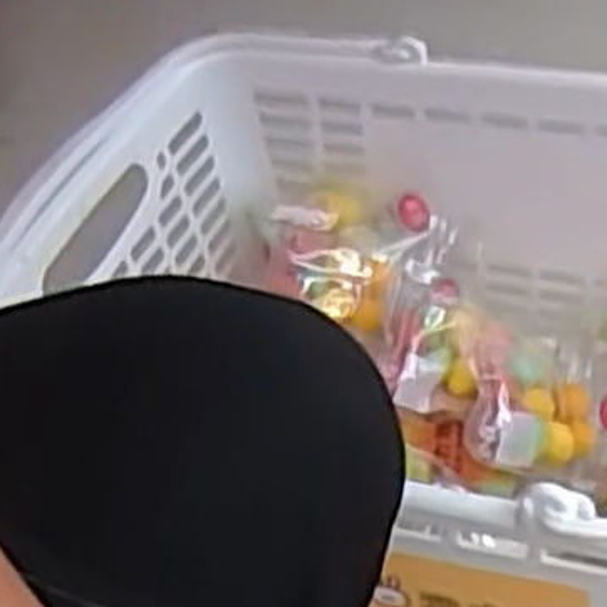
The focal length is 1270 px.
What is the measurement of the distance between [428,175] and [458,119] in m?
0.047

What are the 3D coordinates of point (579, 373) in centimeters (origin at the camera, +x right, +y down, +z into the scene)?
(16.2, 4.0, 73.9)

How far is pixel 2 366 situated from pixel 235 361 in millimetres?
72

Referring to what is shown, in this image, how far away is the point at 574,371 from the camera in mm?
736

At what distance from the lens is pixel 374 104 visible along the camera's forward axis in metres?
0.720

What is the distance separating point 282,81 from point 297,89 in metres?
0.010

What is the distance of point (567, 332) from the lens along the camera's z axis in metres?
0.757

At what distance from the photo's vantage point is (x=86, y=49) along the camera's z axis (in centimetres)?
137.5

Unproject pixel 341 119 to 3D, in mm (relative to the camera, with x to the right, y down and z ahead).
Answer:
(22, -108, 735)

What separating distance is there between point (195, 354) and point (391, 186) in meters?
0.381

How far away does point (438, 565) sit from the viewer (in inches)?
20.54

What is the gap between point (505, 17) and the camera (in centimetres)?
125.0

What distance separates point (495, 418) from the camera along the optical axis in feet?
2.239

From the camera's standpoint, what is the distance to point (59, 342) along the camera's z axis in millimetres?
399

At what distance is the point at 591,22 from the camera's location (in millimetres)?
1209

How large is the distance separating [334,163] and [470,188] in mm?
87

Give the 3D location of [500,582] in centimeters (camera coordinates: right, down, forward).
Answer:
(7.9, 11.1, 51.5)
